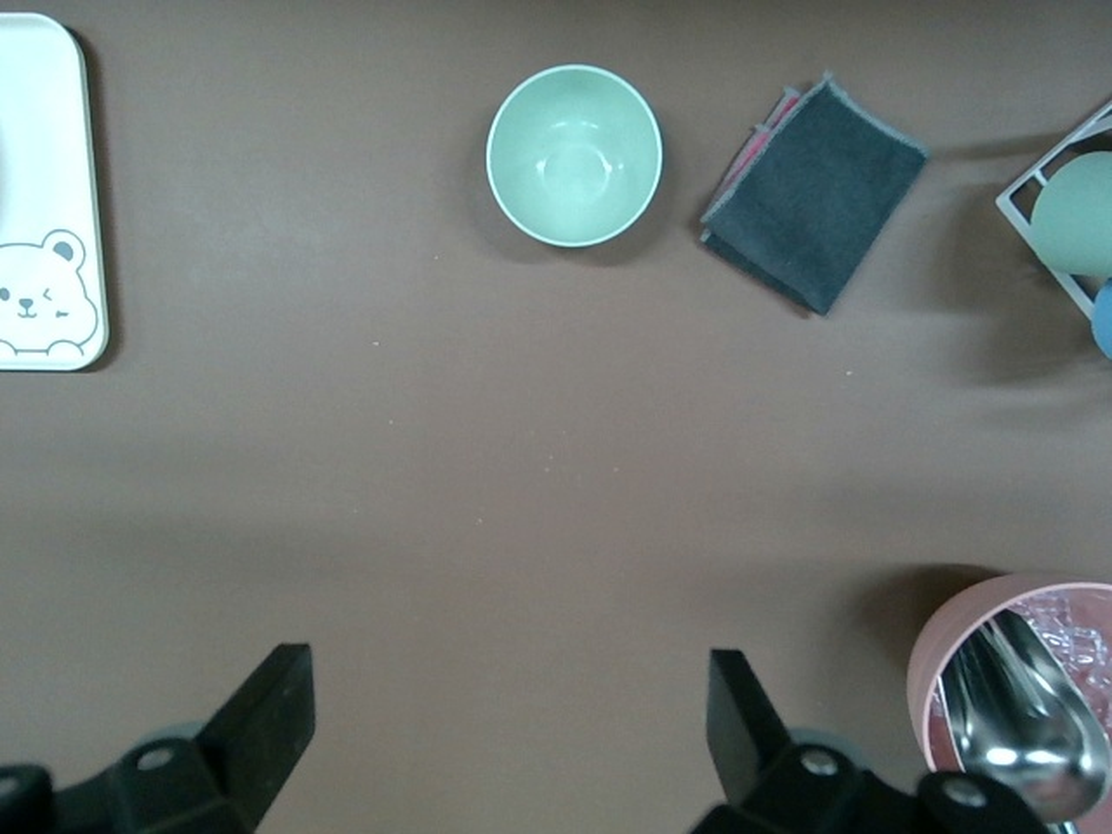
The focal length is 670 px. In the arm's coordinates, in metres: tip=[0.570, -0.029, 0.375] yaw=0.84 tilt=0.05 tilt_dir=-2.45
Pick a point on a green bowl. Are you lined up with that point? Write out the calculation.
Green bowl: at (574, 143)
Where the gripper would land: (567, 444)
Offset right in the picture ≈ 0.009 m
Offset up in the picture ≈ 0.227 m
Picture right, in the arm's axes = (cos(yaw), sin(yaw)) = (cos(0.84), sin(0.84)) = (0.667, 0.745)
Picture up, in the arm's axes = (-sin(yaw), cos(yaw)) = (-0.745, 0.667)
Move = offset right × picture right + offset up × picture up = 0.009 × (0.667, 0.745) + 0.227 × (-0.745, 0.667) = (-0.163, 0.158) m
Target = tip + move = (0.570, -0.029) + (-0.163, 0.158) = (0.407, 0.129) m
Distance to move = √((-0.163)² + 0.158²) = 0.227 m
Lined up (within 0.02 m)? 0.227 ≥ 0.02, so no
